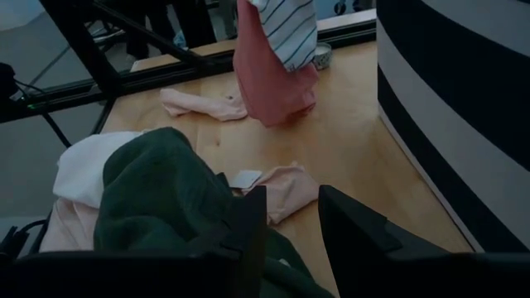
Moving left or right — which one takes the gripper away from the green garment at <157, 199>?
right
in this photo, which way does the striped sock at <286, 28> have to slide to end up at the green garment at <157, 199>: right or left?
left
Will the fingertips stop short of the striped sock at <286, 28> if the gripper is pushed forward 59cm?
nope
As the frame is displayed, does the green garment at <157, 199> sit down or up from the striped sock at <286, 28>?
down
